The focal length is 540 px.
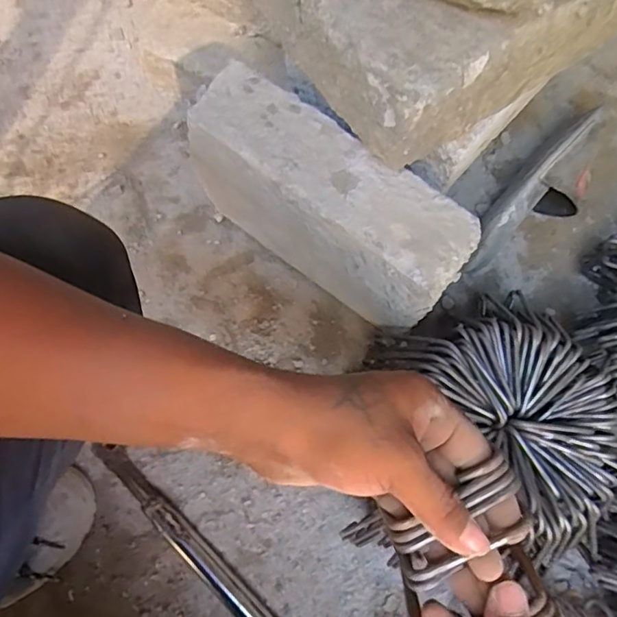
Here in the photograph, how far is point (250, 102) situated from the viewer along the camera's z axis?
45.8 centimetres

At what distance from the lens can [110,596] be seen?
0.55 metres

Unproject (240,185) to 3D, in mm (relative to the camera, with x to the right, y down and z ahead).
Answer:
(-64, -116, 506)

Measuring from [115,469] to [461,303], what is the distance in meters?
0.42

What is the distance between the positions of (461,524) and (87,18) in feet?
2.56

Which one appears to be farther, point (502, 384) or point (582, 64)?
point (582, 64)

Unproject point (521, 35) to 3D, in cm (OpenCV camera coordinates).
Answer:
(14.4, -18.4, 36.4)

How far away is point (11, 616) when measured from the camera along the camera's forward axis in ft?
1.79

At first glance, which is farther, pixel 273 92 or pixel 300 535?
pixel 300 535

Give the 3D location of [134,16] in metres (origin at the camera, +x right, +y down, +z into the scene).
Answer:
(-0.239, -0.401, 0.740)

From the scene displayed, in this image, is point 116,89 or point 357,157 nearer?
point 357,157

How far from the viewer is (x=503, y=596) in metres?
0.25

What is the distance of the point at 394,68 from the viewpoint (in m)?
0.35

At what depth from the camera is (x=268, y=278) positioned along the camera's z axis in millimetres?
633

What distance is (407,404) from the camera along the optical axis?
0.813 feet

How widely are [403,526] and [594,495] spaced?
24.8 cm

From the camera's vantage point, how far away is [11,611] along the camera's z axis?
0.55 m

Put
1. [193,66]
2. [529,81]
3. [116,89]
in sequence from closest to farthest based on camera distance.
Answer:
[529,81], [193,66], [116,89]

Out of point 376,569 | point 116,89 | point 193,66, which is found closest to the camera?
point 376,569

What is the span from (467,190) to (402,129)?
31.1 centimetres

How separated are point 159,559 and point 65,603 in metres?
0.10

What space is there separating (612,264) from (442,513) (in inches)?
17.64

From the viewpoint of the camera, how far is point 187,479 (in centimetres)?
57.9
